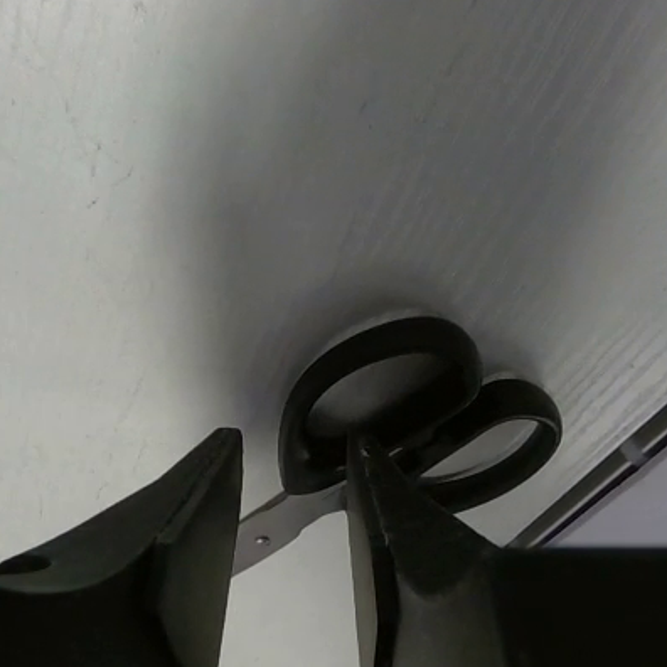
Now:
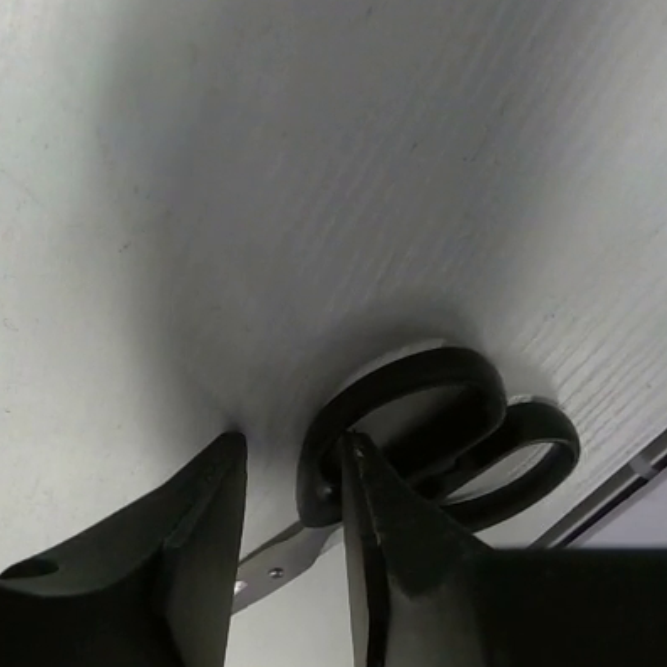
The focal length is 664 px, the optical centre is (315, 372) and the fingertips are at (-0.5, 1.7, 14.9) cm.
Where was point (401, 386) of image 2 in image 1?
[377, 353]
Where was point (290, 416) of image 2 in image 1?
[269, 379]
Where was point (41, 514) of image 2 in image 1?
[33, 468]
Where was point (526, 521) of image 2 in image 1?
[514, 503]
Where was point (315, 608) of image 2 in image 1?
[307, 581]
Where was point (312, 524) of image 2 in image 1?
[294, 491]
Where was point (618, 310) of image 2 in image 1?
[595, 284]
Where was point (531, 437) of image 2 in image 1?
[510, 413]
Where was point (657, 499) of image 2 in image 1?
[648, 488]
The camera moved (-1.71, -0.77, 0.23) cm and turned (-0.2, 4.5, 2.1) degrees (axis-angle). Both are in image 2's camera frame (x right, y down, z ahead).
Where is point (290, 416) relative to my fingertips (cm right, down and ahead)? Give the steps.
Same point in image 1: (269, 379)
Lens distortion: small
With the camera's turn undone = (269, 379) rotated by (0.2, -4.5, -2.1) degrees = (216, 379)
Shift in x = 216 - 290 = -74 px
Pixels from centre = 216 - 315 = -99 px
Depth = (focal length * move right - pixels from centre * move ahead) / shift = (664 * (-1.71) - (-99) * 0.23) / (-74) = (-1135.44 - (-22.77)) / (-74) = -1112.67 / (-74) = 15.0 cm
Right of the camera = (x - centre x) * depth / focal length = (290 - 315) * 15.0 / 664 = -0.6 cm
Down from the camera = (y - centre y) * depth / focal length = (416 - 372) * 15.0 / 664 = 1.0 cm
From the fingertips = (right, down, depth) - fingertips = (-0.6, 1.0, 15.0) - (-0.5, 1.7, 14.9) = (-0.1, -0.7, 0.1) cm
Between the fingers? maybe
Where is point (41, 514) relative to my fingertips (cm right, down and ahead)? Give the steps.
Same point in image 1: (33, 468)
Lens distortion: small
With the camera's turn undone = (33, 468) rotated by (0.2, -4.5, -2.1) degrees = (-27, 481)
Shift in x = -27 - 41 = -68 px
Pixels from centre = -27 - 315 = -342 px
Depth = (focal length * move right - pixels from centre * move ahead) / shift = (664 * (-1.71) - (-342) * 0.23) / (-68) = (-1135.44 - (-78.66)) / (-68) = -1056.78 / (-68) = 15.5 cm
Right of the camera = (x - centre x) * depth / focal length = (41 - 315) * 15.5 / 664 = -6.4 cm
Down from the camera = (y - centre y) * depth / focal length = (514 - 372) * 15.5 / 664 = 3.3 cm
From the fingertips = (right, down, depth) - fingertips = (-6.4, 3.3, 15.5) - (-0.5, 1.7, 14.9) = (-5.9, 1.6, 0.6) cm
Between the fingers? no
